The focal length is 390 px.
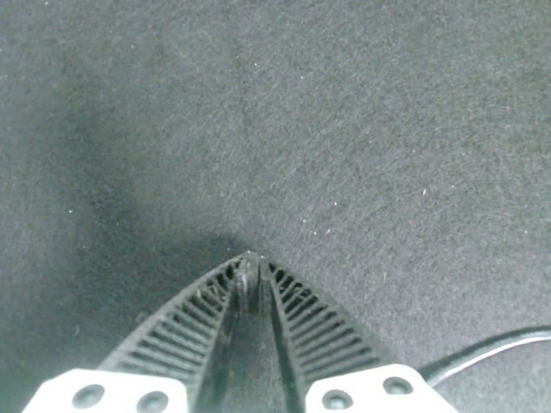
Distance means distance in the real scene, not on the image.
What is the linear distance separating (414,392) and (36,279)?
0.15 meters

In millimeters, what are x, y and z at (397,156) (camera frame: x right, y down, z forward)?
(43, -20, 150)

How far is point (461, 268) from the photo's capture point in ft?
0.47

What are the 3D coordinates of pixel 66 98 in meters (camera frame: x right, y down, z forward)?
(-0.094, -0.047, 0.168)

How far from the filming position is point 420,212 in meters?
0.15

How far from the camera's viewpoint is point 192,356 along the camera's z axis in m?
0.09

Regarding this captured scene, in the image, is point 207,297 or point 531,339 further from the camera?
point 531,339

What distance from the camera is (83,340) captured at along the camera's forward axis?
14.9 centimetres

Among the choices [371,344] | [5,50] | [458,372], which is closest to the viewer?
[371,344]

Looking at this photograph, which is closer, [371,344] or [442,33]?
[371,344]

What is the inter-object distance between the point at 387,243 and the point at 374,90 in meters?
0.06

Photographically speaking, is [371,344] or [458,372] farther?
[458,372]

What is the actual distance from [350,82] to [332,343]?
107 millimetres

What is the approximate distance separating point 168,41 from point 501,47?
13.6 centimetres

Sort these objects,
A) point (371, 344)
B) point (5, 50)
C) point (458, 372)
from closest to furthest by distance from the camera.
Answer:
point (371, 344) → point (458, 372) → point (5, 50)

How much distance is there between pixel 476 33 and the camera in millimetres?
153

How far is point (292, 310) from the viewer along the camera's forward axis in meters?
0.10

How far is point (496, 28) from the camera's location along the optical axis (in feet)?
0.50

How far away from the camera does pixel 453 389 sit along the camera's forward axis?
0.437 feet

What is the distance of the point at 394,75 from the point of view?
0.507 ft

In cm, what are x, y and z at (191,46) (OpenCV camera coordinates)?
(-4.0, -6.8, 16.6)

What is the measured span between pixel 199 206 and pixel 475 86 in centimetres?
11.7

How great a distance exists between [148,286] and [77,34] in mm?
117
